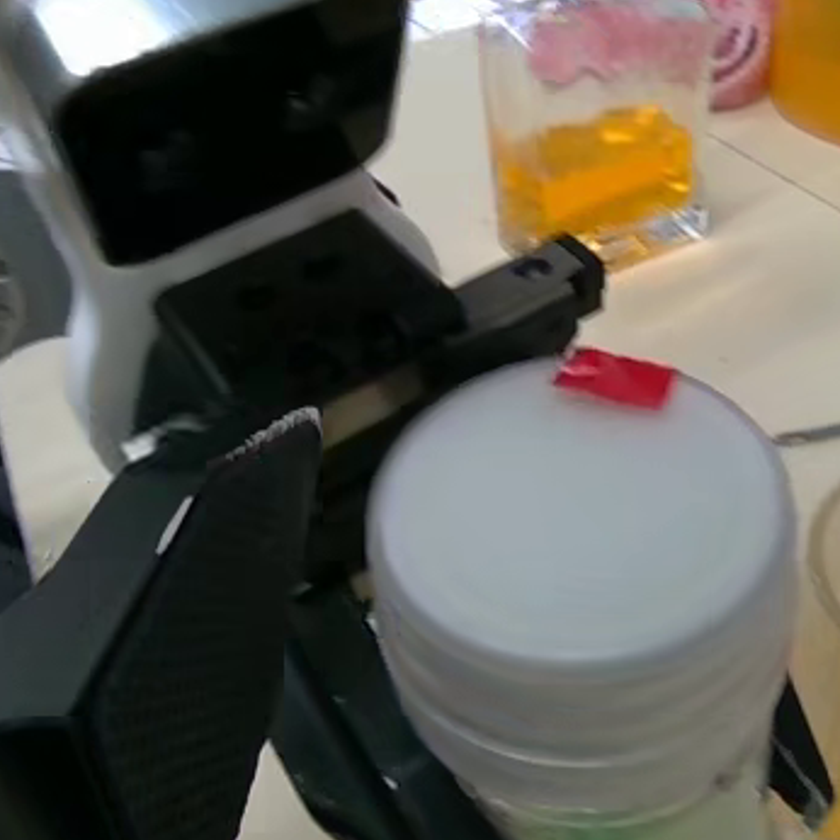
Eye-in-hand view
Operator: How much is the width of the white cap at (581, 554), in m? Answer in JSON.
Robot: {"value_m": 0.040}
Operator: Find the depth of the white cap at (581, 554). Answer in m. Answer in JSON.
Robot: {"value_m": 0.084}
